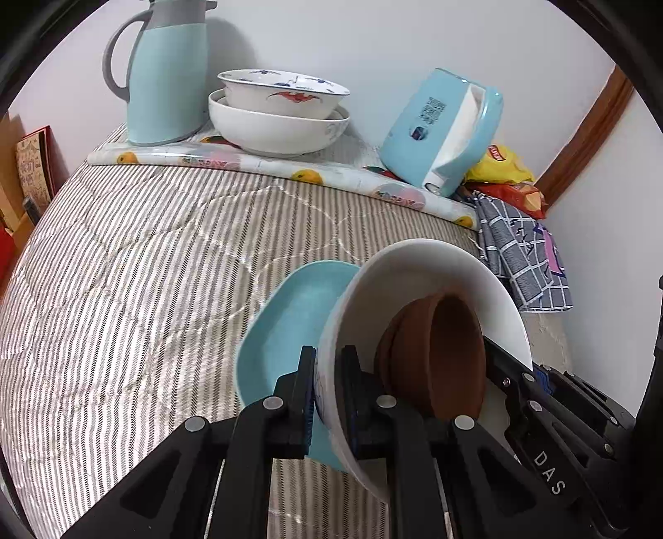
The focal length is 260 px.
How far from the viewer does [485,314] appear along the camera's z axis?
130 mm

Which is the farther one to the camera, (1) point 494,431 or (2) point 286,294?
(2) point 286,294

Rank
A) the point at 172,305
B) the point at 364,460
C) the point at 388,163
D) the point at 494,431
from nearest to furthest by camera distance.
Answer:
the point at 364,460, the point at 494,431, the point at 172,305, the point at 388,163

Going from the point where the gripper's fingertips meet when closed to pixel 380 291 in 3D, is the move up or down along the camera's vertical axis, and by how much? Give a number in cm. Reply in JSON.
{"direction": "up", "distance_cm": 3.3}

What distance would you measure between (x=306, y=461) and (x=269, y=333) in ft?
0.32

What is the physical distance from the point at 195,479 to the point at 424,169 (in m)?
0.40

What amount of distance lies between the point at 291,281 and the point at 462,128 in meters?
0.29

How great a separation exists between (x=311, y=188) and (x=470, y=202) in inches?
10.70

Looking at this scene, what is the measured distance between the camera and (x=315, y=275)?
0.644ft

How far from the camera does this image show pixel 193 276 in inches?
7.77

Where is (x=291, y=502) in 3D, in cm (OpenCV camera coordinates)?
(-2.5, 15.1, 13.1)

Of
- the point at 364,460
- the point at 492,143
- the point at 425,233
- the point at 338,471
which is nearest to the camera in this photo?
the point at 364,460

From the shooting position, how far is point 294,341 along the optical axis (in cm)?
18.2

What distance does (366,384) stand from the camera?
0.09 meters

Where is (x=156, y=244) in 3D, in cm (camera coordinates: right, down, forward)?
(-16.2, -4.2, 19.9)

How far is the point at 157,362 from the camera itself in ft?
0.51

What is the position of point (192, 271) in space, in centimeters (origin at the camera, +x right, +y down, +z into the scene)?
(-11.7, -1.5, 19.9)

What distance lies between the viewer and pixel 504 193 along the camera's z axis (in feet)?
1.23

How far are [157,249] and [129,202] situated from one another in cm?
8.8

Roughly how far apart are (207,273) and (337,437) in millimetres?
180

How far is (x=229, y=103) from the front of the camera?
0.23 m

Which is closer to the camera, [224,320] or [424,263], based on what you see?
[424,263]

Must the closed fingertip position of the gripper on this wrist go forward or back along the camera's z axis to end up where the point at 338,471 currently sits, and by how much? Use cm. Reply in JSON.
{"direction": "forward", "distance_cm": 2.2}

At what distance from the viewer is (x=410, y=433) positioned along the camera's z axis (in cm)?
6.2

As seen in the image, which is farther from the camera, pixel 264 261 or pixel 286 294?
pixel 264 261

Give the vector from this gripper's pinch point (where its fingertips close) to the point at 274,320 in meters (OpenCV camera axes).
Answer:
(-0.037, -0.012, 0.046)

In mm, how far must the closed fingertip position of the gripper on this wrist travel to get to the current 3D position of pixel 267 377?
58
